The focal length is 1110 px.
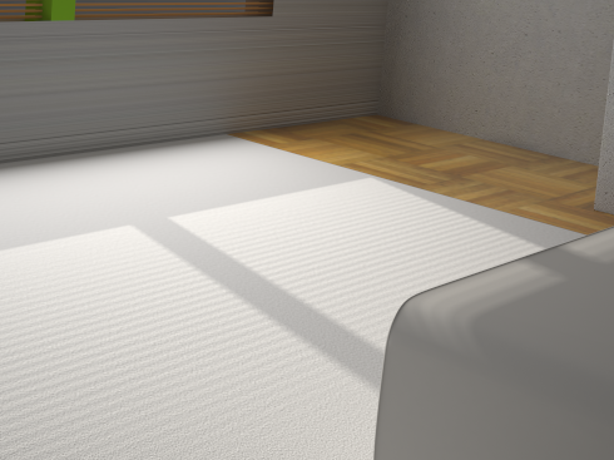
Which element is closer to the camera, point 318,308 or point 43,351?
point 43,351

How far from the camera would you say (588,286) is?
2.47 metres

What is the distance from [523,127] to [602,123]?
510mm

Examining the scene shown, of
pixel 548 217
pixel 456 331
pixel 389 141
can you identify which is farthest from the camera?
pixel 389 141

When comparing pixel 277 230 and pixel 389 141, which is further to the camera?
pixel 389 141

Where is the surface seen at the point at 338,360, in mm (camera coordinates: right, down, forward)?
(93, 370, 3314)

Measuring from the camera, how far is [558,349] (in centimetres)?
211

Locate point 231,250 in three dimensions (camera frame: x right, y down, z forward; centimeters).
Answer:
(-28, 7, 422)

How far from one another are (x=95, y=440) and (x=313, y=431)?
1.75ft

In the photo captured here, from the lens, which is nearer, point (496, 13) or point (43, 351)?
point (43, 351)

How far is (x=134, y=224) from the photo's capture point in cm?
443

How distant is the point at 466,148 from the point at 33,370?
12.6 feet

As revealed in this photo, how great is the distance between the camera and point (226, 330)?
3461 millimetres

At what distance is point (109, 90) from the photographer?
18.2 ft

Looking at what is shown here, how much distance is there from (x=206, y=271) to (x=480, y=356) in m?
1.94

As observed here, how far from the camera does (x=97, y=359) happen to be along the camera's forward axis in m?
3.18

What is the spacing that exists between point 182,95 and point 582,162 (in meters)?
2.30

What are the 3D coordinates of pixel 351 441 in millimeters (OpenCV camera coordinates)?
(109, 510, 2841)

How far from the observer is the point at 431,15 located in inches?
269

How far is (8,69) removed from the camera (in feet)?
16.6

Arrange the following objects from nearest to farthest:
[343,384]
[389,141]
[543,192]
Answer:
[343,384], [543,192], [389,141]

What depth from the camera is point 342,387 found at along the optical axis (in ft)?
10.3

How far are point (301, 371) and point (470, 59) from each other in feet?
12.8
